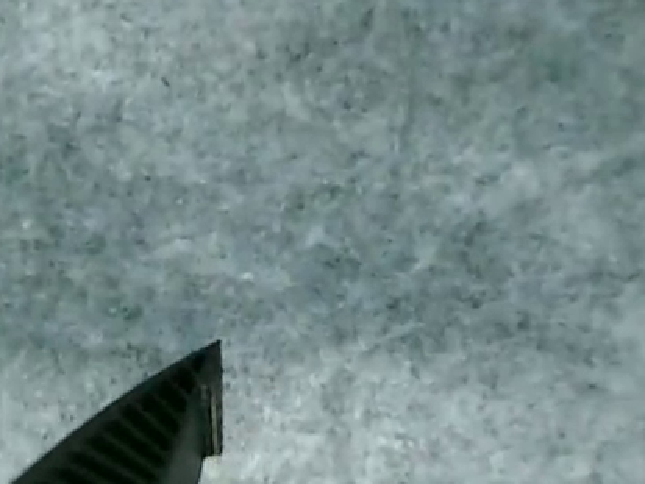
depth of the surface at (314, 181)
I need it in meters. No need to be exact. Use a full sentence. The range from the camera to the surface at (314, 181) is 0.12 meters.
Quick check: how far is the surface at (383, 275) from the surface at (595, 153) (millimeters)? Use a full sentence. The distance separating the surface at (383, 275) and the surface at (595, 153) is roughly 38 millimeters.
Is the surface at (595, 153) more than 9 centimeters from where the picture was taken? yes
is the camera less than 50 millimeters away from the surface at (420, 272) no
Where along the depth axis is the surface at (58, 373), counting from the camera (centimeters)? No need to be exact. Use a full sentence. In camera coordinates, the surface at (58, 373) has a depth of 12 centimeters.
